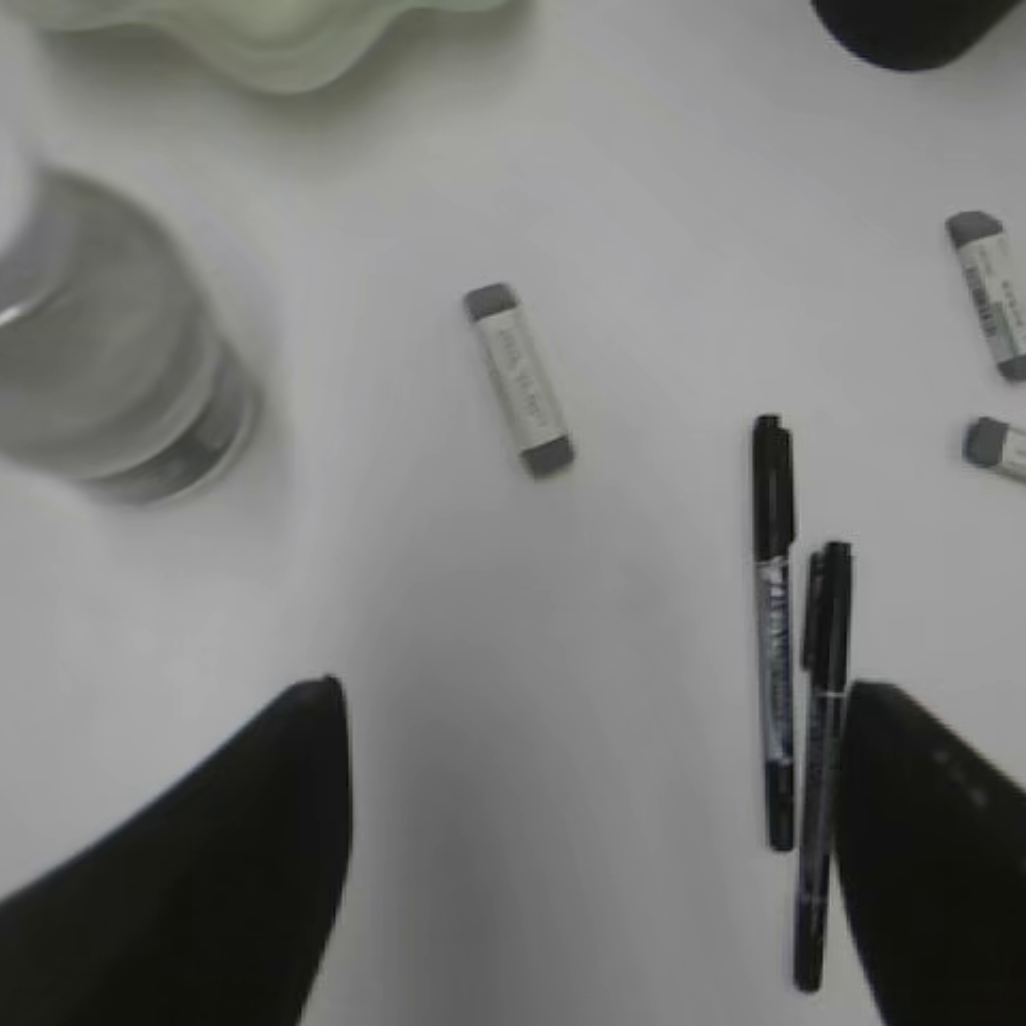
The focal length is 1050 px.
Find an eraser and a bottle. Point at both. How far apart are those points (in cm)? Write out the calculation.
Eraser: at (533, 411), depth ≈ 33.7 cm
Bottle: at (52, 321), depth ≈ 19.8 cm
Offset across the image ≈ 8.5 cm
Depth offset = 33.7 - 19.8 = 13.9 cm
Distance = √(offset across the image² + depth offset²) = √(8.5² + 13.9²) = 16.3 cm
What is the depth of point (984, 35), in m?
0.382
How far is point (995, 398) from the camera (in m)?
0.379
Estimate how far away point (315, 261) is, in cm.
33.9
